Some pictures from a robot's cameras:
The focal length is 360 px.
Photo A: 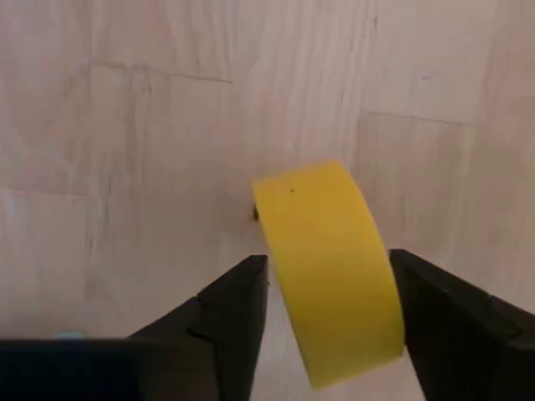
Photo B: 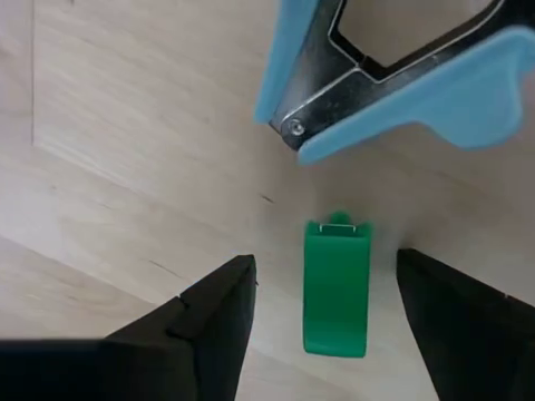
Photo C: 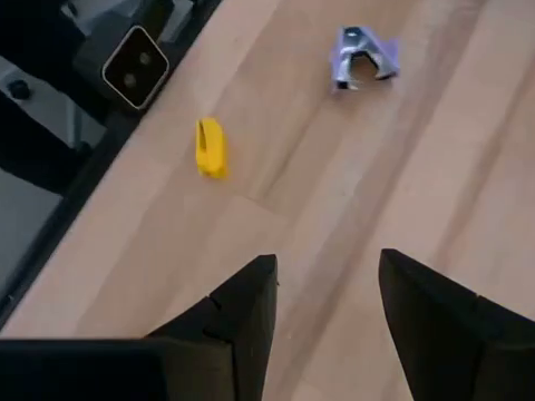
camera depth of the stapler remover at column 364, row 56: 0.255m
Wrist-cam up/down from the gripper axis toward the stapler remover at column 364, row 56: up
